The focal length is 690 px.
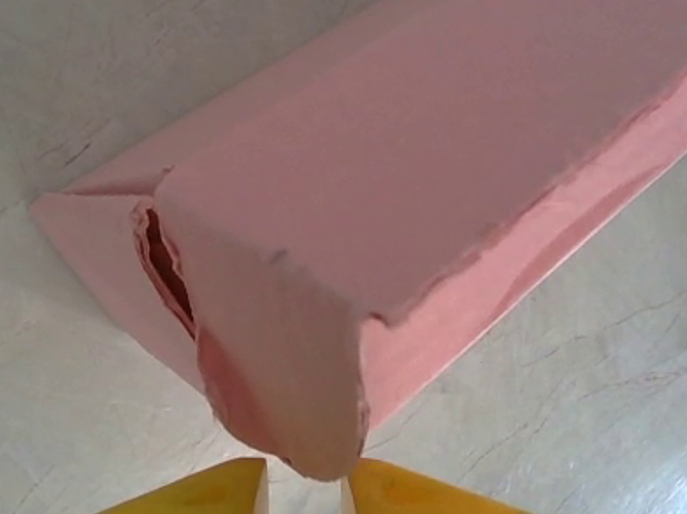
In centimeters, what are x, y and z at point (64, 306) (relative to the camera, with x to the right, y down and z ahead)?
(-7.0, 1.2, 16.9)

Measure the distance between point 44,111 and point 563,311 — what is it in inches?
7.50

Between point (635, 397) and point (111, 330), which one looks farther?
point (635, 397)

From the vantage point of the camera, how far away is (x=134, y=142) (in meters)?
0.174

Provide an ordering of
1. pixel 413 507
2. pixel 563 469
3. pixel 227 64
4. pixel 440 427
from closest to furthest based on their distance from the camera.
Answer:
pixel 413 507, pixel 227 64, pixel 440 427, pixel 563 469

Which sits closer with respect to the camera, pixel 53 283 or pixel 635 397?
pixel 53 283

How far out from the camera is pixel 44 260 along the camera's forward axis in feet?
0.542

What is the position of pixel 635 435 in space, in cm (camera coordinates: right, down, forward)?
(11.8, 7.2, 28.8)

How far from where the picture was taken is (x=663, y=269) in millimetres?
288

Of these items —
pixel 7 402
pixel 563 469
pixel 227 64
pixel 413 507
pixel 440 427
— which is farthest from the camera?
pixel 563 469

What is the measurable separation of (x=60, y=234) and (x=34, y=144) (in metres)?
0.027

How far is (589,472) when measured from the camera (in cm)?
27.6

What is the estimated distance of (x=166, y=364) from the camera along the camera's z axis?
0.547ft

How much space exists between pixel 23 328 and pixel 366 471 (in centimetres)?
11.4

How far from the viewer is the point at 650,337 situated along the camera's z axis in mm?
288

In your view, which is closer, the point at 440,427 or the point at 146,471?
the point at 146,471

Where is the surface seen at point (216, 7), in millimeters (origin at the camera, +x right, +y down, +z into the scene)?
(-34, -67, 182)

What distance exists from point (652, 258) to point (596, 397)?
61 mm

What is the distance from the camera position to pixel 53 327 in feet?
0.551

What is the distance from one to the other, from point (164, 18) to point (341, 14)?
0.054 metres

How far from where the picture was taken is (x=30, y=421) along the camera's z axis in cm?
16.7

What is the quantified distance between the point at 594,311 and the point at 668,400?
6.3 centimetres

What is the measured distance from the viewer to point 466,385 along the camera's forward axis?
24.0cm
